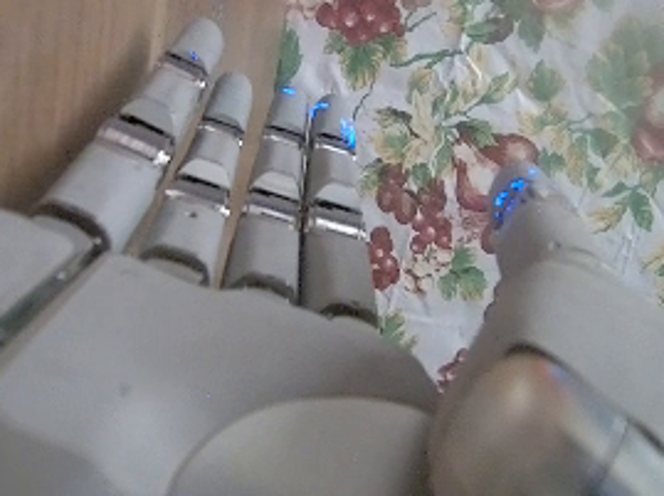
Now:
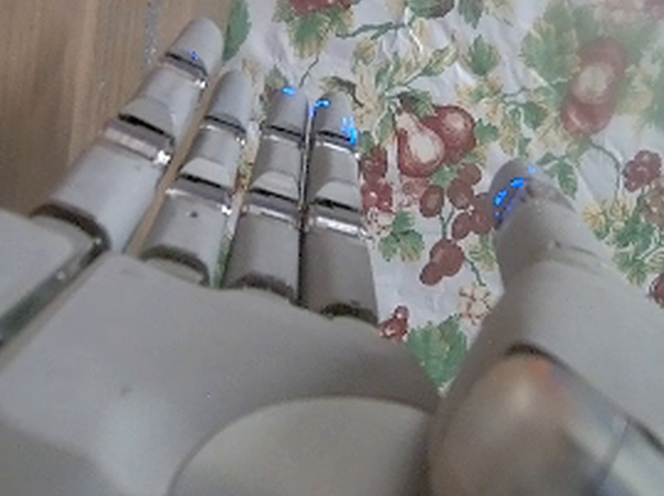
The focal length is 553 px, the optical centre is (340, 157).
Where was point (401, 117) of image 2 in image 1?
[459, 147]
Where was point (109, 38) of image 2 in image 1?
hidden
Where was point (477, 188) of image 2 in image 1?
hidden
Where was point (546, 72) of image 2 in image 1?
[615, 96]
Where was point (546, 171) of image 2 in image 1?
[618, 202]
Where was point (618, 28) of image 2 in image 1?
out of view
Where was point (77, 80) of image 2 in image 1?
hidden
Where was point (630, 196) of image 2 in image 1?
out of view
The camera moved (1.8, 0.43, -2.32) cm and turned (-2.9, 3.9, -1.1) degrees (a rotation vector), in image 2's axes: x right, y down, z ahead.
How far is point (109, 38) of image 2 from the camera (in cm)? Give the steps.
Same point in image 1: hidden, so can't triangulate
Estimated depth ≈ 23.6 cm
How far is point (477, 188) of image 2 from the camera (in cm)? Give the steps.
Same point in image 1: hidden, so can't triangulate
Estimated depth ≈ 59.4 cm
